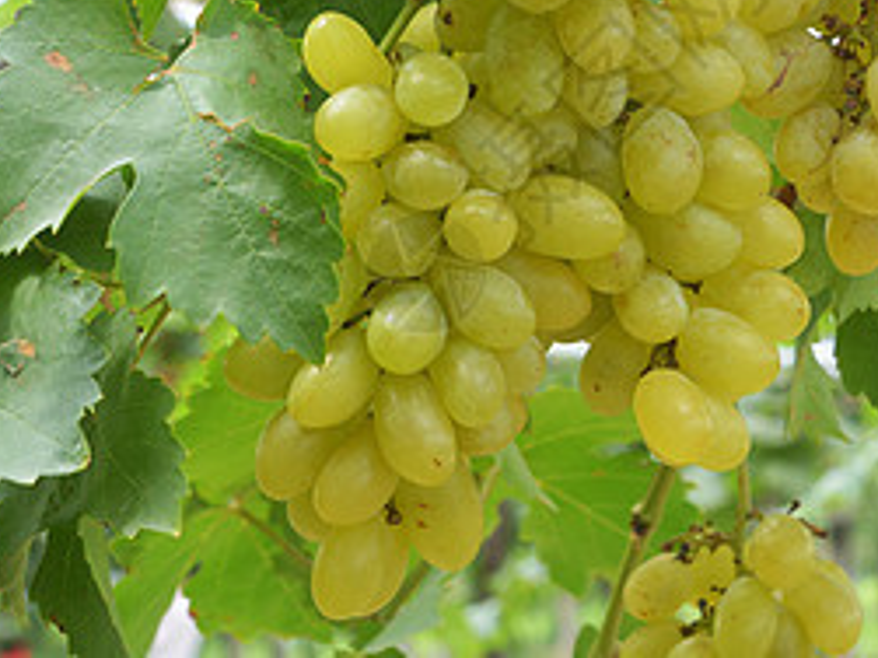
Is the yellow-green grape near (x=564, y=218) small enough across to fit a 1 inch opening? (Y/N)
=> Y
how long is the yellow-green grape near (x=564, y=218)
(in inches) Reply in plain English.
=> It's 0.9 inches long.
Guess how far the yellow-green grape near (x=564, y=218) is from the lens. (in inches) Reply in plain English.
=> About 17.4 inches from the camera.
